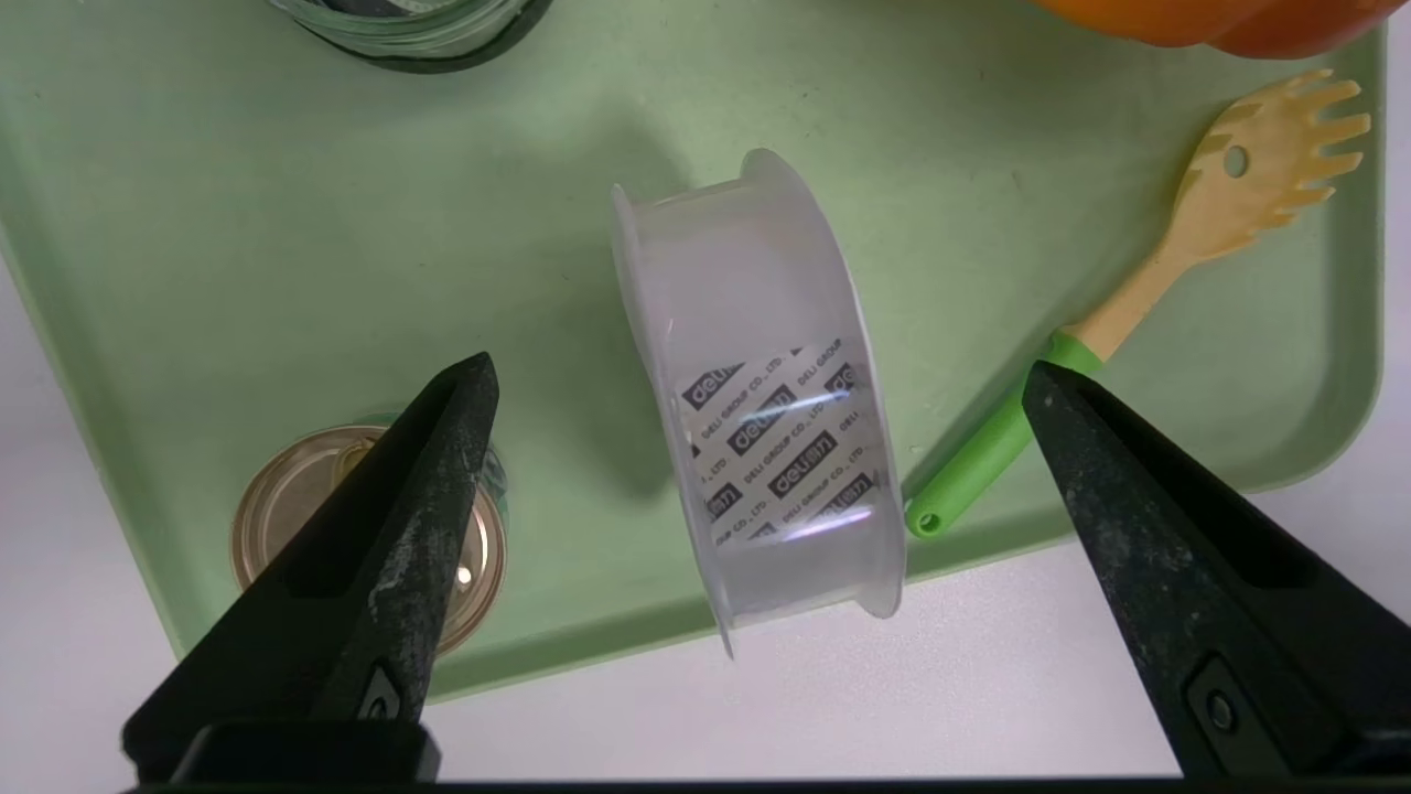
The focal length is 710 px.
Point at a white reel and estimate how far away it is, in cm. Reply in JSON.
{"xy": [761, 387], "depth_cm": 11.7}
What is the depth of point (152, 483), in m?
0.202
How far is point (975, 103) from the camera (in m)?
0.207
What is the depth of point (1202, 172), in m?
0.209
